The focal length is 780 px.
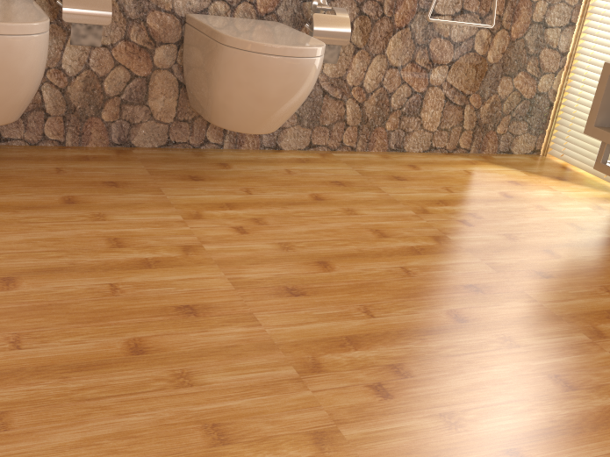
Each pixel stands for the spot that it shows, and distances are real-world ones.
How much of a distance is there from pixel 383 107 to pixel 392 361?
169cm

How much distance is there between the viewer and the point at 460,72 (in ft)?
10.9

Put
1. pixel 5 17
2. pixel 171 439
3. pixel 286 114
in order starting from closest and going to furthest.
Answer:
1. pixel 171 439
2. pixel 5 17
3. pixel 286 114

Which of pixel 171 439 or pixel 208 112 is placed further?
pixel 208 112

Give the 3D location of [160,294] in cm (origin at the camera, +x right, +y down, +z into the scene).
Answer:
(-35, 16, 186)

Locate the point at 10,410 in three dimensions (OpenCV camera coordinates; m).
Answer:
(-0.53, 0.32, 1.38)

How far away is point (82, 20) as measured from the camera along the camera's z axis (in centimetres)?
244

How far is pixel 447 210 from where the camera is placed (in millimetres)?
2770

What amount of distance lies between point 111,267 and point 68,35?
3.35 ft

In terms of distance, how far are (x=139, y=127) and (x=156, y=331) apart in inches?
50.9

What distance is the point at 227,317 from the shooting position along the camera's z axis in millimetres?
1814

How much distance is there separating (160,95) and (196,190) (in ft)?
1.53

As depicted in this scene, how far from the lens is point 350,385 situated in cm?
163

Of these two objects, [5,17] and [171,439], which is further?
[5,17]

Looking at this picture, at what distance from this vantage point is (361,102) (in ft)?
10.4

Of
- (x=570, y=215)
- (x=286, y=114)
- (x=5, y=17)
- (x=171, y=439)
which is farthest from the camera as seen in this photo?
(x=570, y=215)

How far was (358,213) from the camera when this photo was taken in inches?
102

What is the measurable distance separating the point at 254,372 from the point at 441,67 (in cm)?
204

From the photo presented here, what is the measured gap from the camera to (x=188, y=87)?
9.17 ft

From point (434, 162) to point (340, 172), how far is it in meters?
0.54

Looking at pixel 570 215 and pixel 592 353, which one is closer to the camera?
pixel 592 353

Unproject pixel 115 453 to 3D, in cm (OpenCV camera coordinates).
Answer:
(-32, 38, 132)

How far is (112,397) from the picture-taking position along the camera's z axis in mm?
1461
